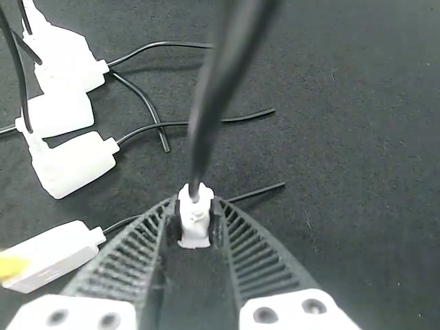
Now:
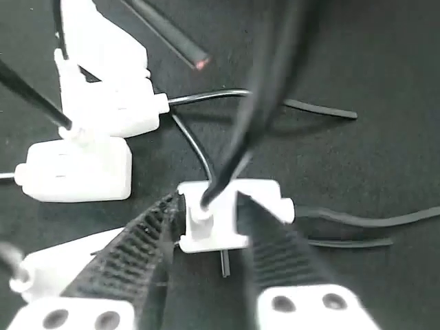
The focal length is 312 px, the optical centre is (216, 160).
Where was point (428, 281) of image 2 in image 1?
[306, 120]
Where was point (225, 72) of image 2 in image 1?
[144, 41]
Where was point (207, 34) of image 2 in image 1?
[126, 23]
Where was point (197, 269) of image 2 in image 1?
[151, 152]
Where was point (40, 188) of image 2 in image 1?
[35, 126]
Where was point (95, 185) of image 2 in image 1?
[69, 113]
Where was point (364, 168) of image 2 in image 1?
[250, 71]
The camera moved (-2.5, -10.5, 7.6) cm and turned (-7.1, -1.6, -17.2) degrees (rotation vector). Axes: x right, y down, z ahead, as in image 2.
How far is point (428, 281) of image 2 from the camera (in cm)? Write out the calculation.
Same point in image 1: (306, 120)
Lens distortion: small
Corrected for the turn = (306, 120) rotated by (7.1, 1.6, 17.2) degrees = (331, 111)
Disparity in y = 111 - 281 = -170 px
Pixels from centre = 111 - 160 = -49 px
Depth = (focal length · move down - pixels from centre · move ahead) / disparity = (312 · (-10.5) - (-49) · 7.6) / (-170) = (-3276 - (-372.4)) / (-170) = -2903.6 / (-170) = 17.1 cm
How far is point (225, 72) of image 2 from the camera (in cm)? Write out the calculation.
Same point in image 1: (144, 41)
Lens distortion: small
Corrected for the turn = (144, 41) rotated by (7.1, 1.6, 17.2) degrees = (195, -21)
Disparity in y = -21 - 72 = -93 px
Pixels from centre = -21 - 160 = -181 px
Depth = (focal length · move down - pixels from centre · move ahead) / disparity = (312 · (-10.5) - (-181) · 7.6) / (-93) = (-3276 - (-1375.6)) / (-93) = -1900.4 / (-93) = 20.4 cm
